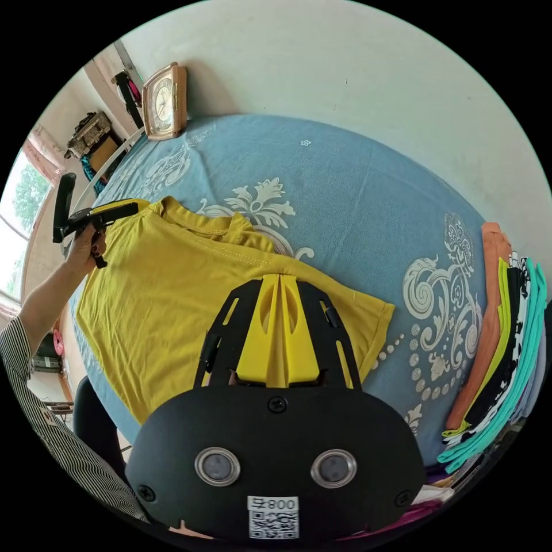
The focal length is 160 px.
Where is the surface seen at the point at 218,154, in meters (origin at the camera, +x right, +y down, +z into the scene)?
(-0.158, -0.341, 0.334)

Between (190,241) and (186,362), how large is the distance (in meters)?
0.204

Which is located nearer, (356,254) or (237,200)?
(356,254)

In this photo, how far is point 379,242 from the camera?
0.226 meters

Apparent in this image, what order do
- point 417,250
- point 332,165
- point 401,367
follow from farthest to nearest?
point 332,165 → point 417,250 → point 401,367

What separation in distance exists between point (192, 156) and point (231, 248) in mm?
390

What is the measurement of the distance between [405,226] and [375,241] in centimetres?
7.9

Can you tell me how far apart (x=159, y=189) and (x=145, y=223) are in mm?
131

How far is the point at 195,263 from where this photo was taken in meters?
0.253

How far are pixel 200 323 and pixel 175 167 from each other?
0.478 m

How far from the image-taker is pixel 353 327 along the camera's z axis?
0.192m

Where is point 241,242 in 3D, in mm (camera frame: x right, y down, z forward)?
(-57, -62, 247)

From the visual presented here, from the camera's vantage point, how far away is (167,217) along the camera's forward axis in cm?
30.0

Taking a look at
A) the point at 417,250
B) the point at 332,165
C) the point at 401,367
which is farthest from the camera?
the point at 332,165

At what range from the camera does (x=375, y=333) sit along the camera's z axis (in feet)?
0.609

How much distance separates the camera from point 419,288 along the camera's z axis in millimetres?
201

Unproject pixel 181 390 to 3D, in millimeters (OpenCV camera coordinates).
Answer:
(-158, 177, 200)

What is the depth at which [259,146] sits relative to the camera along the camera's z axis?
31.8cm

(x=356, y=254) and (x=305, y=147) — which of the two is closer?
(x=356, y=254)

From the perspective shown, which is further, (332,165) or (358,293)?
(332,165)

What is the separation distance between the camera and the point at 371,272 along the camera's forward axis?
0.718ft

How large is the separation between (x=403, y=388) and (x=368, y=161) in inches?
17.35

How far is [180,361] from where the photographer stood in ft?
0.697
